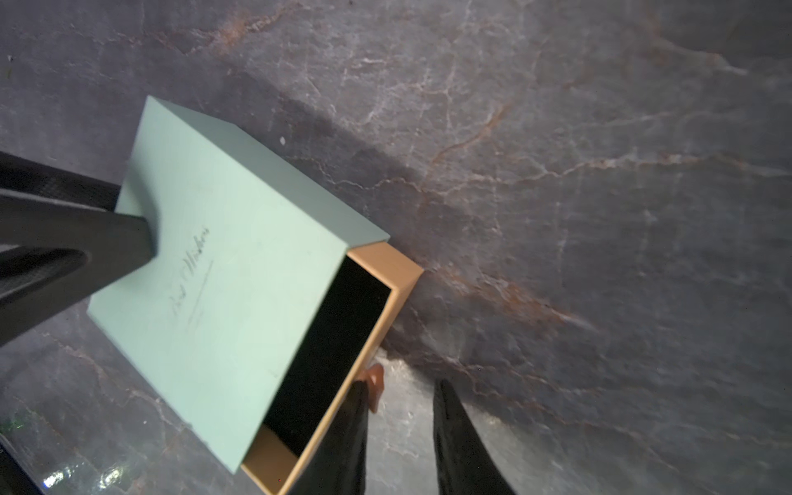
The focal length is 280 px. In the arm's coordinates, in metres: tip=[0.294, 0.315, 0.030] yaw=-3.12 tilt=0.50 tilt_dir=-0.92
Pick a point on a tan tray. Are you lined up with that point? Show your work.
Tan tray: pixel (386, 262)
Where the gripper would land: (411, 375)
Gap right in the image ~ -0.004 m
Gap up in the image ~ 0.045 m
Image right, in the arm's axes = (cos(yaw), sin(yaw)) = (cos(-3.12), sin(-3.12)) = (-1.000, -0.022)
Image up, in the arm's axes = (-sin(yaw), cos(yaw)) = (0.022, -1.000)
Move = gap right * image right + gap up * image up = -0.004 * (-1.000, -0.022) + 0.045 * (0.022, -1.000) = (0.005, -0.045) m
New position = tip + move = (0.294, 0.315) + (0.005, -0.045) = (0.299, 0.270) m
Distance to move = sqrt(0.005**2 + (-0.045)**2) = 0.045 m
Lined up (within 0.02 m)? 0.045 >= 0.02, so no
